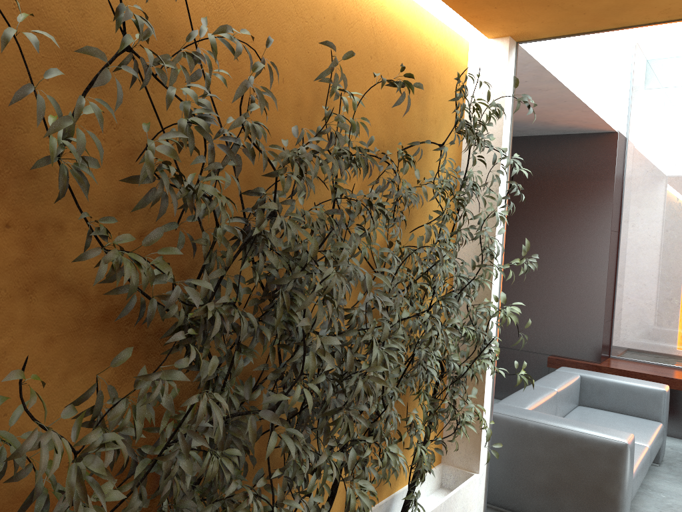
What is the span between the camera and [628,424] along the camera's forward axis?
4.77 m

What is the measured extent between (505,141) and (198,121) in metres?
2.37

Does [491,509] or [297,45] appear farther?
[491,509]

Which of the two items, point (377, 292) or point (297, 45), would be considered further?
point (377, 292)

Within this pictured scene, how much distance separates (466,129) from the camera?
2660mm

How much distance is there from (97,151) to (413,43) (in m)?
1.92

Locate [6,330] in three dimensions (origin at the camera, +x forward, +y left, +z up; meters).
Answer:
(1.49, 0.84, -0.19)

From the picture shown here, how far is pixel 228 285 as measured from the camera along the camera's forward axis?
1.72 meters

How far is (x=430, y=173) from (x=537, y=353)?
13.8 ft

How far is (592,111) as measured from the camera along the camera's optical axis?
205 inches

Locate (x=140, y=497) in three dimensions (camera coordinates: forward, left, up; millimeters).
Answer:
(1413, 480, -577)

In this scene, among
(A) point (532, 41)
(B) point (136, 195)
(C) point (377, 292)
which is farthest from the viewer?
(A) point (532, 41)

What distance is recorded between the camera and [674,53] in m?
6.18

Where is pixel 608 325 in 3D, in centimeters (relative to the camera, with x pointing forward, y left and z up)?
(634, -287, -74)

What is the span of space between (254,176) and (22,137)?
0.84 meters

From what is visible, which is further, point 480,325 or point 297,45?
point 480,325

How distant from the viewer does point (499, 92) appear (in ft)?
11.4

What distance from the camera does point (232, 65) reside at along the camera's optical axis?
2.04 m

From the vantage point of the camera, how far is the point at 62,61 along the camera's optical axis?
1.55m

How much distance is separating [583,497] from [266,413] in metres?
2.87

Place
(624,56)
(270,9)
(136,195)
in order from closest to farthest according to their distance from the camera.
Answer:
1. (136,195)
2. (270,9)
3. (624,56)

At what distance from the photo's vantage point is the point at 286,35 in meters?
2.25

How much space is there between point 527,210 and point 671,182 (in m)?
1.47
